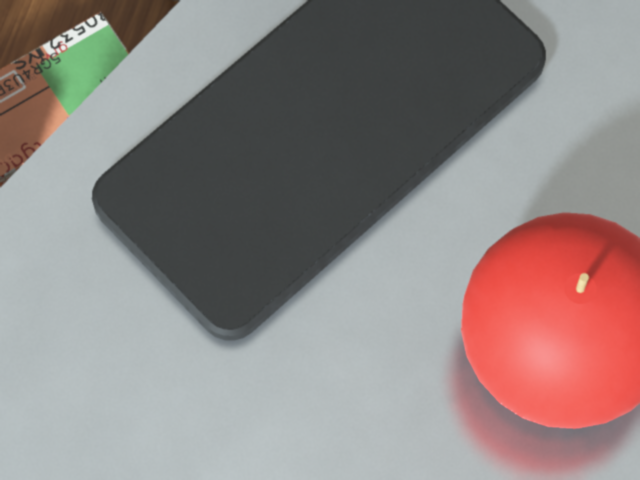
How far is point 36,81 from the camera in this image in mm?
1360

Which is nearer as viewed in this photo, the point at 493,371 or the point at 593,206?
the point at 493,371

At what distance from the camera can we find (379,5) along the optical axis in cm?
74.3

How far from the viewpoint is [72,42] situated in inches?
53.89

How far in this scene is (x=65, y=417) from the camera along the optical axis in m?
0.70

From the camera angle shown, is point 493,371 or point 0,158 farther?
point 0,158

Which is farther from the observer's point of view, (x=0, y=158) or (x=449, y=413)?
(x=0, y=158)

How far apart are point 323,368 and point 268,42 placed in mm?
112

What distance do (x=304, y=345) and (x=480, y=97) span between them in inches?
3.98

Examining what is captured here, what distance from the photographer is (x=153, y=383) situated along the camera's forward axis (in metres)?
0.71

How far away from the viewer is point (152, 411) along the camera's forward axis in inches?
27.70

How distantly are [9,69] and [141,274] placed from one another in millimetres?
667

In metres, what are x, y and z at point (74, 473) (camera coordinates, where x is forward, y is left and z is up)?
(0.697, 0.077, -0.073)

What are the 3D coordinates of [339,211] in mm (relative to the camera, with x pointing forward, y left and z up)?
(718, -6, 9)

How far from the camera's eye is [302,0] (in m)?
0.75

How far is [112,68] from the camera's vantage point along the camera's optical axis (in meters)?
1.36

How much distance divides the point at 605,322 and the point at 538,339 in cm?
2.0
